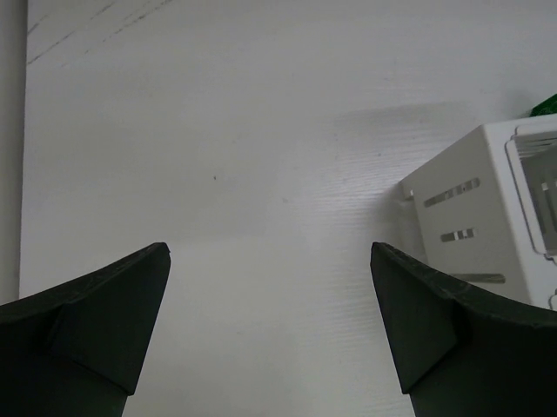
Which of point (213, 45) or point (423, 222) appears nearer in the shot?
point (423, 222)

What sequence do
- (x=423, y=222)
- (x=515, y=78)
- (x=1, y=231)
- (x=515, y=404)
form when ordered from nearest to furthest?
(x=515, y=404) → (x=423, y=222) → (x=1, y=231) → (x=515, y=78)

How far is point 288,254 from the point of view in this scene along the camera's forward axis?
1.027 feet

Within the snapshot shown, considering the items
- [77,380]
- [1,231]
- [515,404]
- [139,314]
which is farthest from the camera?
[1,231]

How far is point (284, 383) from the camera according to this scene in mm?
293

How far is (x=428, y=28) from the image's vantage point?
1.181ft

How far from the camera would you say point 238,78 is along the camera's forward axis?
1.129 feet

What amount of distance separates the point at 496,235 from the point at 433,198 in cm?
7.1

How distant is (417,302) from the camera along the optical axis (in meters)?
0.10

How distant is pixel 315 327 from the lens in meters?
0.30

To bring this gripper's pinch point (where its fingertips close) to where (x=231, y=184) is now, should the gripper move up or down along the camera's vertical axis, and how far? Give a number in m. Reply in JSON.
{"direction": "up", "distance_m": 0.043}

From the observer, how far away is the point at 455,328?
0.256 ft

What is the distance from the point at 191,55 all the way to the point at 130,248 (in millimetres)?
204

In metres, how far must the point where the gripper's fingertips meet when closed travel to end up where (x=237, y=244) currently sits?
0.17

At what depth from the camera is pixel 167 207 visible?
0.32m

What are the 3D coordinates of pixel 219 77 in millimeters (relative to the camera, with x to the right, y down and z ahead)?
(-62, -137, 344)

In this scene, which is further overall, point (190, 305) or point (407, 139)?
point (407, 139)

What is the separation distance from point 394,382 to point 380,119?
0.25 m

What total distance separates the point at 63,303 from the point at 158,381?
0.25m

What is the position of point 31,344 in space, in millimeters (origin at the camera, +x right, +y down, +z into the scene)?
(-52, 27, 70)

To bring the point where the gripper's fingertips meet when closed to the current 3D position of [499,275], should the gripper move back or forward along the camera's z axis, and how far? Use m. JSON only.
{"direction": "forward", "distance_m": 0.053}

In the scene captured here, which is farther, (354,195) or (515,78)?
(515,78)

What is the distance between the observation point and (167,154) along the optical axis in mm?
328

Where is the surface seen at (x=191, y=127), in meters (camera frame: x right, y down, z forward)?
(-0.087, -0.084, 0.333)

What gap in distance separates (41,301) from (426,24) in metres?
0.42

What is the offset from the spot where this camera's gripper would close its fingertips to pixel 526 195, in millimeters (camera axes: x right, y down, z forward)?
(147, -27, 44)

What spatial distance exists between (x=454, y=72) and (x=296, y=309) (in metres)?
0.29
